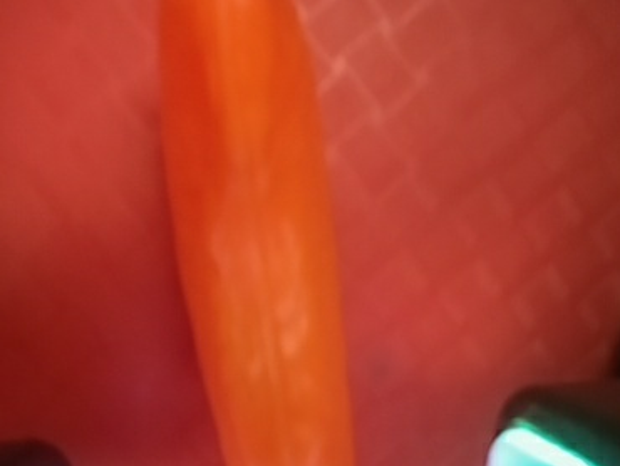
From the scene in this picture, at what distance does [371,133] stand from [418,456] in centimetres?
4.8

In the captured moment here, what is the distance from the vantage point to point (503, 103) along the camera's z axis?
0.264 feet

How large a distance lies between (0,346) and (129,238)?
0.022 m

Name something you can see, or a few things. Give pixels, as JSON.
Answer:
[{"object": "orange crescent", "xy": [255, 269]}]

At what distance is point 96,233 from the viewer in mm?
71

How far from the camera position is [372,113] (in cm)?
7.7

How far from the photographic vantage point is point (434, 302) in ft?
0.262

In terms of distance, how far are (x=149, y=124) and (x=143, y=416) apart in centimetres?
3.9

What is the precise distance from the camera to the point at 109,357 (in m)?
0.072

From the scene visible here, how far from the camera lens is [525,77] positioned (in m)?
0.081

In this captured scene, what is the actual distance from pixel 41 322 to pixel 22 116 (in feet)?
0.087

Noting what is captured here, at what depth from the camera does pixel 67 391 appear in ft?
0.235

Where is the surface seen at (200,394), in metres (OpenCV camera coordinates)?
(-0.015, 0.022, 0.075)

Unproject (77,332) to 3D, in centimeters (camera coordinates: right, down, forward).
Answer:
(-3.1, 1.3, 7.2)

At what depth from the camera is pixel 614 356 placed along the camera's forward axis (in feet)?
0.283
